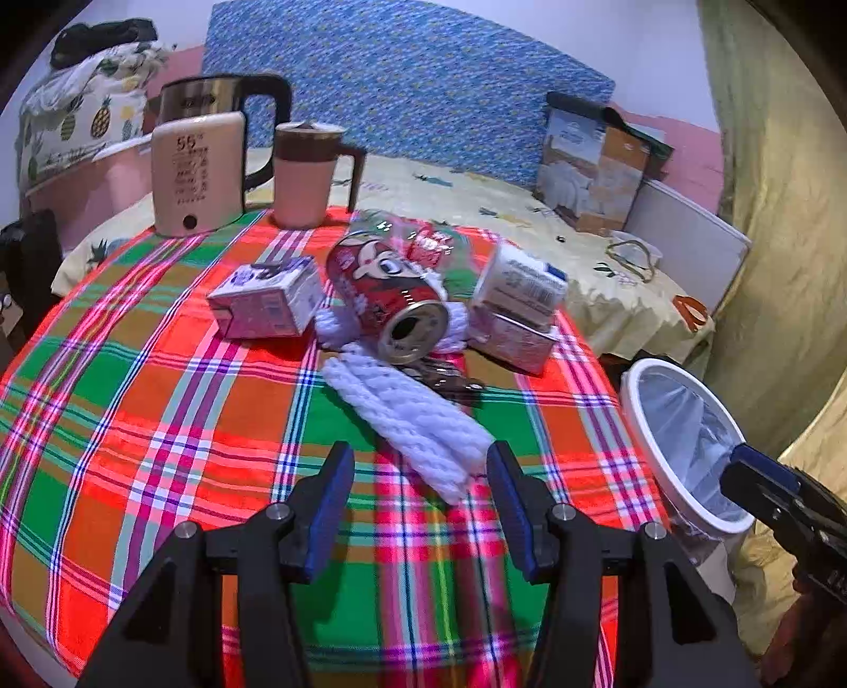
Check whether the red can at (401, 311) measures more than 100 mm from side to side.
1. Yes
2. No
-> 2
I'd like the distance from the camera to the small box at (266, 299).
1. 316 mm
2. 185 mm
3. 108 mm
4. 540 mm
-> 2
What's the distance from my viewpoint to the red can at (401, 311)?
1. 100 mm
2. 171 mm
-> 2
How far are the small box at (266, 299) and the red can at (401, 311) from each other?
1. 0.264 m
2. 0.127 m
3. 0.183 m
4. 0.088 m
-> 4
